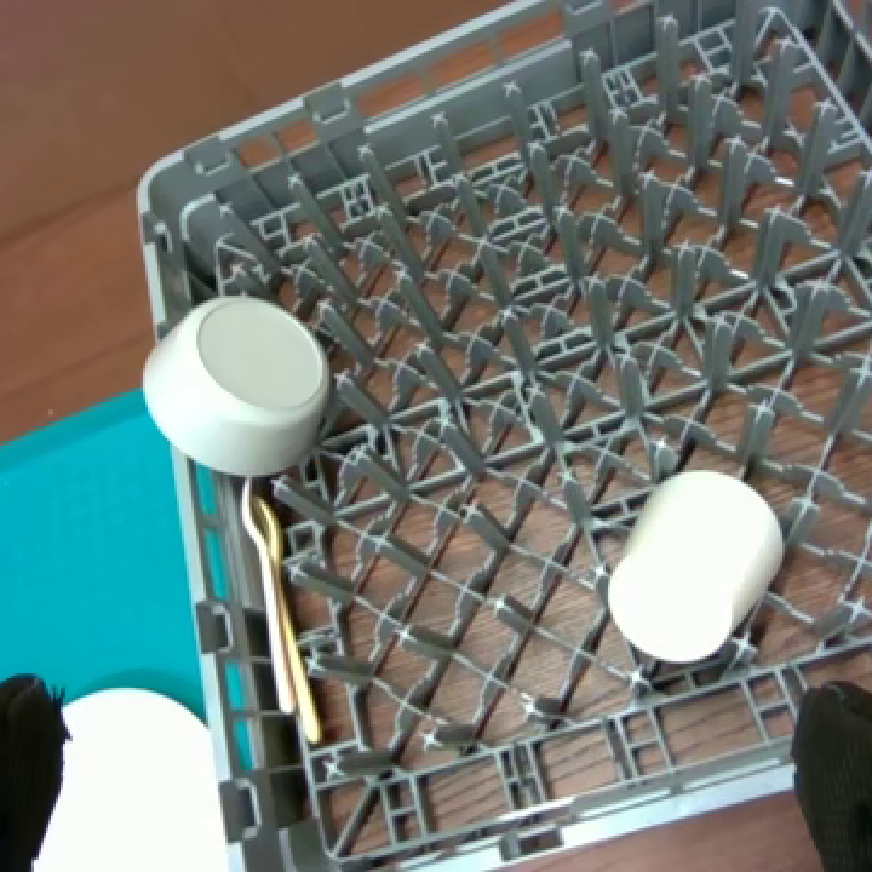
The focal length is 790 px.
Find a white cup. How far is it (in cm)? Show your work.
Location: (701, 560)
Opposite edges: (630, 535), (758, 599)
Size in the image = √((758 − 630)² + (599 − 535)²) = 143 px
True size ≈ 6.5 cm
Depth = focal length × true size ÷ size in the image = 790 × 6.5 ÷ 143 = 35.9 cm
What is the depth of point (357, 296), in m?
0.577
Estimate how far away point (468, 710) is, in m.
0.468
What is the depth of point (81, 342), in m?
0.667
